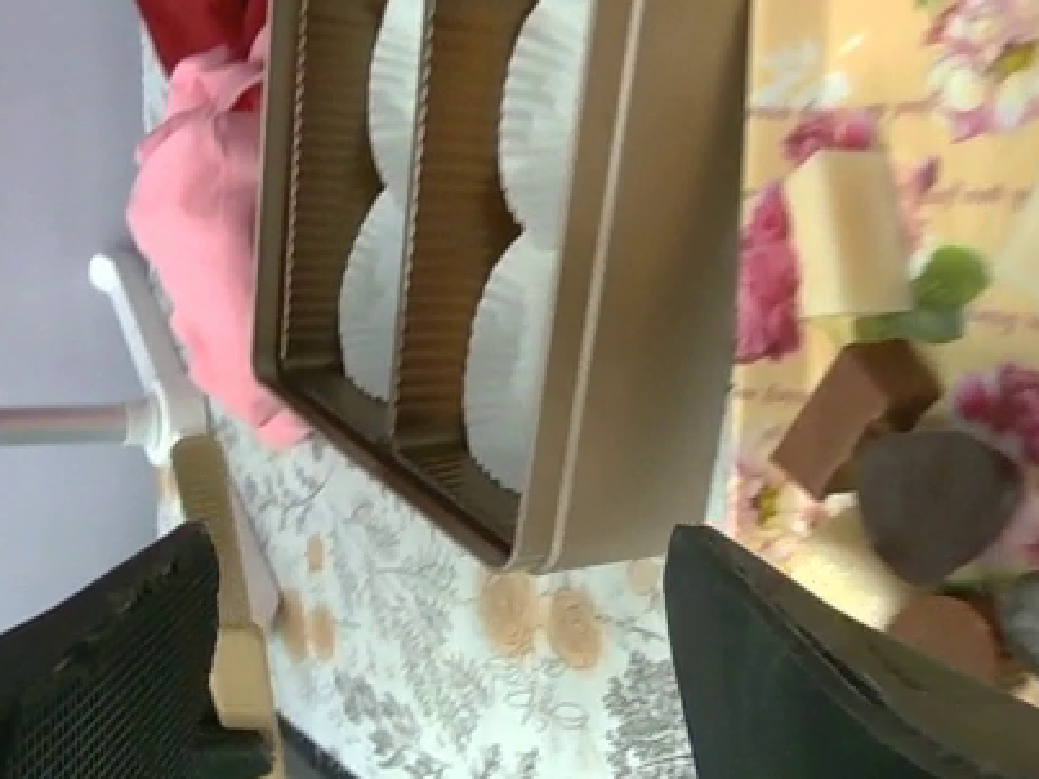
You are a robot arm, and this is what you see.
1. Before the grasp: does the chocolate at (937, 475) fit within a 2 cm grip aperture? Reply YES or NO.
NO
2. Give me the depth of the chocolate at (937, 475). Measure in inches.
About 8.7 in
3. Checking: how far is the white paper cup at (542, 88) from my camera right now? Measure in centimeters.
About 34.7 cm
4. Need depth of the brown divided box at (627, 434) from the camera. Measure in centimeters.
About 28.9 cm
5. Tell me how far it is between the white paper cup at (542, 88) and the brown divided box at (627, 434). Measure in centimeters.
About 12.2 cm
